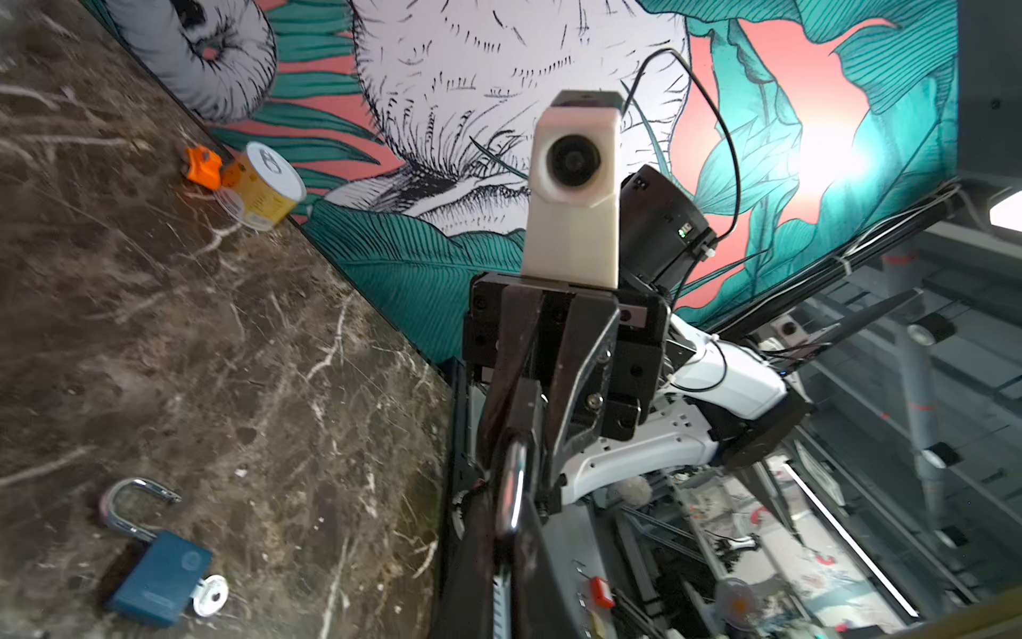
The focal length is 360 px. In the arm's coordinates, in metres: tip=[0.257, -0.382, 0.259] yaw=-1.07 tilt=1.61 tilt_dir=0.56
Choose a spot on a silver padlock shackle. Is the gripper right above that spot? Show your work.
Silver padlock shackle: pixel (517, 480)
Spot straight below the gripper: below the picture
Gap right in the picture ≈ -0.006 m
Gap up in the picture ≈ 0.000 m
Picture right, in the arm's axes = (cos(yaw), sin(yaw)) = (cos(-1.07), sin(-1.07)) = (0.480, -0.877)
Picture up, in the arm's axes = (-sin(yaw), cos(yaw)) = (0.877, 0.480)
Move = gap right × picture right + gap up × picture up = -0.006 × (0.480, -0.877) + 0.000 × (0.877, 0.480) = (-0.003, 0.005) m
Target = tip + move = (0.257, -0.382) + (-0.003, 0.005) = (0.254, -0.377) m
Length of the move = √((-0.003)² + 0.005²) = 0.006 m
Lined up (within 0.02 m)? 0.006 < 0.02, so yes
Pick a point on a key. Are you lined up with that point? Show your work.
Key: pixel (211, 595)
Spot straight below the gripper: below the picture
Gap right in the picture ≈ 0.012 m
Gap up in the picture ≈ 0.079 m
Picture right, in the arm's axes = (cos(yaw), sin(yaw)) = (cos(-1.07), sin(-1.07)) = (0.480, -0.877)
Picture up, in the arm's axes = (-sin(yaw), cos(yaw)) = (0.877, 0.480)
Move = gap right × picture right + gap up × picture up = 0.012 × (0.480, -0.877) + 0.079 × (0.877, 0.480) = (0.075, 0.027) m
Target = tip + move = (0.257, -0.382) + (0.075, 0.027) = (0.332, -0.355) m
Length of the move = √(0.075² + 0.027²) = 0.080 m
Lined up (within 0.02 m)? 0.080 ≥ 0.02, so no
